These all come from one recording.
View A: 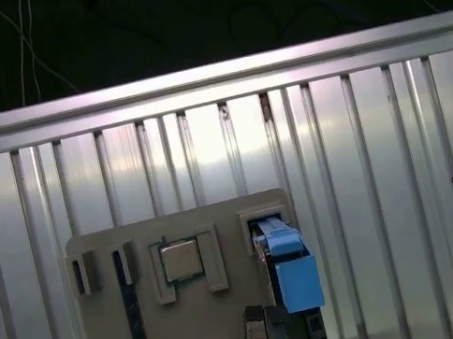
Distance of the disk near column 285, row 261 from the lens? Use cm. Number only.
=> 18.9
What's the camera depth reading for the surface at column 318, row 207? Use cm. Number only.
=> 34.7
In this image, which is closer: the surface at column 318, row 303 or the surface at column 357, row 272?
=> surface at column 318, row 303
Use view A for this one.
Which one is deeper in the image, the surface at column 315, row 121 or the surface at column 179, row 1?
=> surface at column 179, row 1
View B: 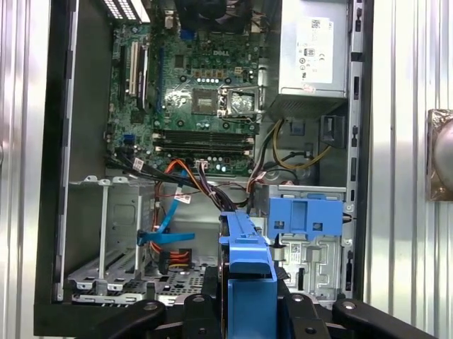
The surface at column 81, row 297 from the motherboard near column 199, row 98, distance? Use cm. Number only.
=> 32.3
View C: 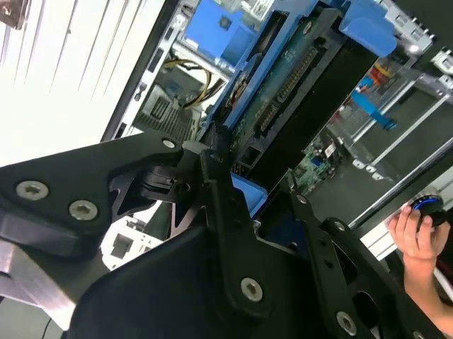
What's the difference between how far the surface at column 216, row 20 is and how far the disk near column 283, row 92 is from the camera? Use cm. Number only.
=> 14.1
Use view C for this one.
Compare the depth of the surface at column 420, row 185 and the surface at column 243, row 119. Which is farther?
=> surface at column 420, row 185
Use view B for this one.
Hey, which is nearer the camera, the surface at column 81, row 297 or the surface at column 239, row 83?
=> surface at column 81, row 297
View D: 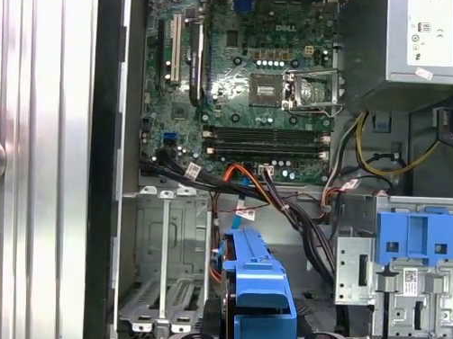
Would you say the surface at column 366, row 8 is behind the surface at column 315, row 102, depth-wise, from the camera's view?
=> No
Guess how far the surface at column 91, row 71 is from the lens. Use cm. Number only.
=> 48.6
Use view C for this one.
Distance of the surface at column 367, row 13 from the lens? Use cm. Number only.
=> 9.3
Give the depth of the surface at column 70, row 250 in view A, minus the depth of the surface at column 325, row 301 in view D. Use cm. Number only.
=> -10.4
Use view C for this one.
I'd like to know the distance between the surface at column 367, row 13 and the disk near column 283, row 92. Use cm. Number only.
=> 3.8
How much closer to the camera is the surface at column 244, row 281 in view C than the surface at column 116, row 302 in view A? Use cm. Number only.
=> 27.2
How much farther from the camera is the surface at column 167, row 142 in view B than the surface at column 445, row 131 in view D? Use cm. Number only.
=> 12.7
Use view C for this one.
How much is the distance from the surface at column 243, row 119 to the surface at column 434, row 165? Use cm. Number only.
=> 30.0
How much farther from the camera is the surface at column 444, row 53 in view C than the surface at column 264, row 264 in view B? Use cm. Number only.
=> 14.4
